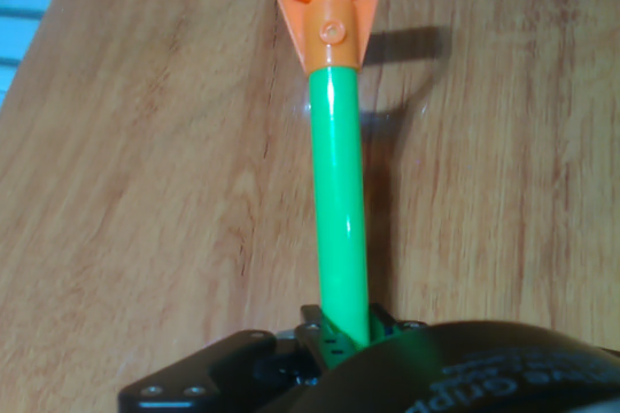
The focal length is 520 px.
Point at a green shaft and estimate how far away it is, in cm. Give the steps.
Position in the image: (333, 80)
Edges: (316, 208), (363, 206)
Size in pixels = √((363 − 316)² + (208 − 206)²) = 47 px
True size ≈ 1.6 cm
Depth = focal length × true size / size in pixels = 520 × 1.6 / 47 = 17.7 cm
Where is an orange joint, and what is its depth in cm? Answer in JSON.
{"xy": [330, 23], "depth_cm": 17.2}
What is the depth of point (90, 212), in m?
0.317
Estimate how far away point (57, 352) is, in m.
0.287
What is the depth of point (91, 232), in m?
0.312
